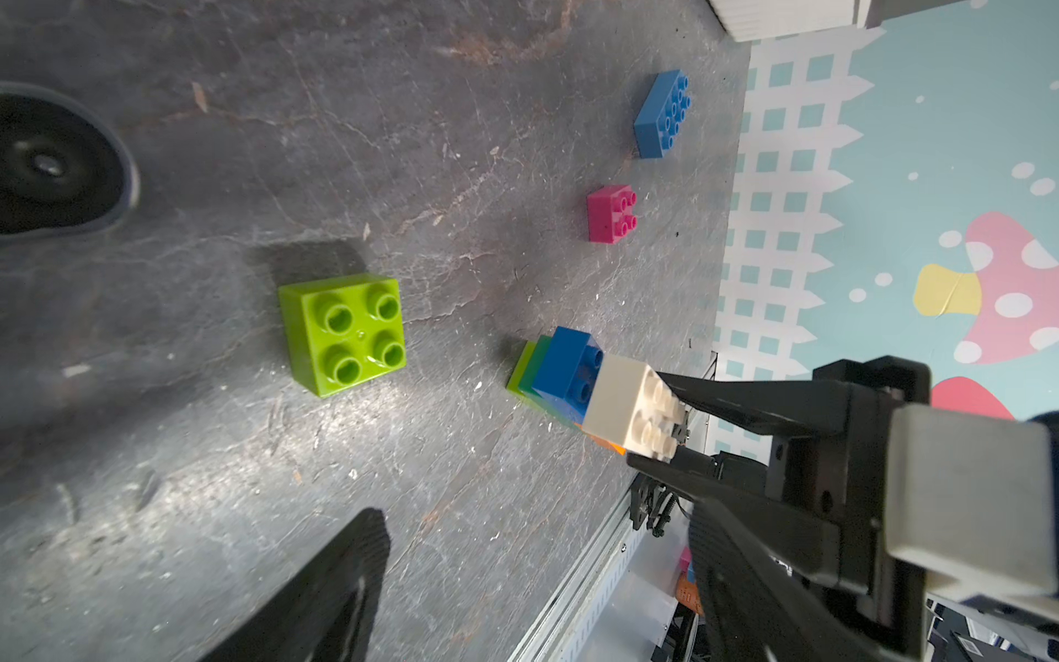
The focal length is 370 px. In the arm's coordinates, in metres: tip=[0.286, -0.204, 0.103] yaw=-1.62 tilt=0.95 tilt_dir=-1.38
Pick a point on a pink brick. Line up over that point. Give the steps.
Pink brick: pixel (612, 219)
Going straight down, the gripper lands at: (351, 420)
Offset right in the picture ≈ 0.183 m
Offset up in the picture ≈ 0.069 m
Picture right, in the arm's axes = (cos(yaw), sin(yaw)) = (cos(-1.62), sin(-1.62)) = (-0.049, -0.999)
Picture up, in the arm's axes = (-sin(yaw), cos(yaw)) = (0.999, -0.049)
Move = offset right × picture right + offset up × picture up = 0.183 × (-0.049, -0.999) + 0.069 × (0.999, -0.049) = (0.060, -0.186) m
Target = tip + move = (0.286, -0.204) + (0.060, -0.186) = (0.346, -0.390) m
Length of the move = √(0.060² + (-0.186)²) = 0.195 m
Lined up before the move (within 0.02 m)? 0.195 ≥ 0.02, so no
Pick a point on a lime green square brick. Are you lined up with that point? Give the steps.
Lime green square brick: pixel (343, 325)
Going straight down, the gripper lands at: (351, 420)
Offset right in the picture ≈ -0.008 m
Offset up in the picture ≈ 0.043 m
Picture right, in the arm's axes = (cos(yaw), sin(yaw)) = (cos(-1.62), sin(-1.62)) = (-0.049, -0.999)
Picture up, in the arm's axes = (-sin(yaw), cos(yaw)) = (0.999, -0.049)
Move = offset right × picture right + offset up × picture up = -0.008 × (-0.049, -0.999) + 0.043 × (0.999, -0.049) = (0.043, 0.006) m
Target = tip + move = (0.286, -0.204) + (0.043, 0.006) = (0.329, -0.198) m
Length of the move = √(0.043² + 0.006²) = 0.043 m
Lined up (within 0.02 m)? 0.043 ≥ 0.02, so no
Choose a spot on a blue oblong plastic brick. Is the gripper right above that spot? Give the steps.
Blue oblong plastic brick: pixel (659, 118)
Going straight down, the gripper lands at: (351, 420)
Offset right in the picture ≈ 0.254 m
Offset up in the picture ≈ 0.140 m
Picture right, in the arm's axes = (cos(yaw), sin(yaw)) = (cos(-1.62), sin(-1.62)) = (-0.049, -0.999)
Picture up, in the arm's axes = (-sin(yaw), cos(yaw)) = (0.999, -0.049)
Move = offset right × picture right + offset up × picture up = 0.254 × (-0.049, -0.999) + 0.140 × (0.999, -0.049) = (0.127, -0.261) m
Target = tip + move = (0.286, -0.204) + (0.127, -0.261) = (0.413, -0.465) m
Length of the move = √(0.127² + (-0.261)²) = 0.290 m
Lined up (within 0.02 m)? 0.290 ≥ 0.02, so no
